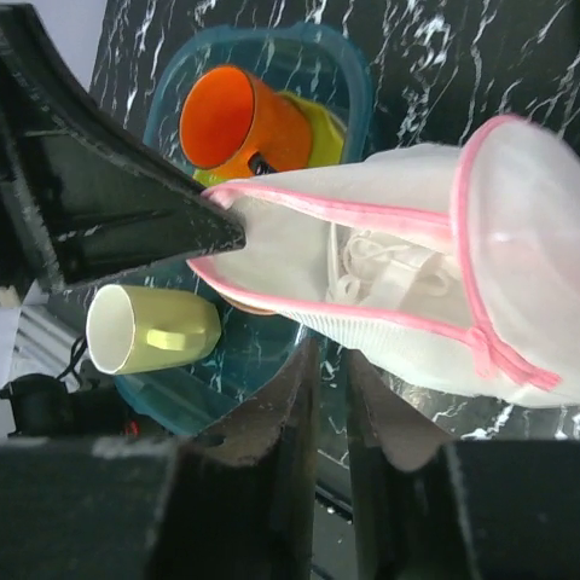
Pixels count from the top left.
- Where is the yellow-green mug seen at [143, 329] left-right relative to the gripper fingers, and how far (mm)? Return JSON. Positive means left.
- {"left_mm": 162}
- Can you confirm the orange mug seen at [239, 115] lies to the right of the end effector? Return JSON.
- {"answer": false}
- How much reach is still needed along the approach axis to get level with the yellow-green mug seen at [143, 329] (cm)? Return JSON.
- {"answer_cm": 16.2}
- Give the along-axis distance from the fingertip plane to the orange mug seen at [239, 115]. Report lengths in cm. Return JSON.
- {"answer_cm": 30.3}
